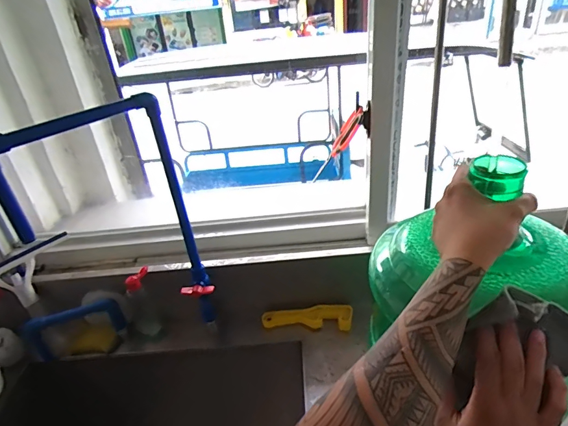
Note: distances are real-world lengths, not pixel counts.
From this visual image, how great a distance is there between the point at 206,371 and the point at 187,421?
14.5 cm

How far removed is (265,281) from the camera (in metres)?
0.86

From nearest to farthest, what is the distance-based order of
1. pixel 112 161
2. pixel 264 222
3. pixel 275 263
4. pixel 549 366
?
1. pixel 549 366
2. pixel 275 263
3. pixel 264 222
4. pixel 112 161

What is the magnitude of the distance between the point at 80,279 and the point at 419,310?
76.3 centimetres

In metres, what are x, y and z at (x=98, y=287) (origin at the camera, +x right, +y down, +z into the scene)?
(-0.402, 0.162, 0.858)

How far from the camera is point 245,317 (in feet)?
2.84

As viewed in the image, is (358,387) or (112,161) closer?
(358,387)

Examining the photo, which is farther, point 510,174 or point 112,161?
point 112,161

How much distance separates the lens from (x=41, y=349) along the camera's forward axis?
808 millimetres

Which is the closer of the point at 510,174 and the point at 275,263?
the point at 510,174

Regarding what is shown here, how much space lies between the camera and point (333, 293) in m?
0.87

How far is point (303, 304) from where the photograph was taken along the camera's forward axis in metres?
0.87

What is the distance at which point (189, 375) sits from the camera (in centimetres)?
88.1

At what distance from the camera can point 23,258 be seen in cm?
85.0

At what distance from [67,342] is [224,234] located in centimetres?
39.6

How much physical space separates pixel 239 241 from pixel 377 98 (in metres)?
0.44

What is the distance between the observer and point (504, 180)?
1.329 ft

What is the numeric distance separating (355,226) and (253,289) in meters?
0.27

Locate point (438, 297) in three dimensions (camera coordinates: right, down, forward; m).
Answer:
(0.135, 0.074, 0.340)

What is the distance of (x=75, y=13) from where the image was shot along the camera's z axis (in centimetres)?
103.1

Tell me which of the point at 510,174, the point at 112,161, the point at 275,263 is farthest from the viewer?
the point at 112,161

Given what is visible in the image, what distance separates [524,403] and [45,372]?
868 mm

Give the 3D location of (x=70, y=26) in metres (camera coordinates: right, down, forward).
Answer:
(-0.558, -0.488, 1.034)
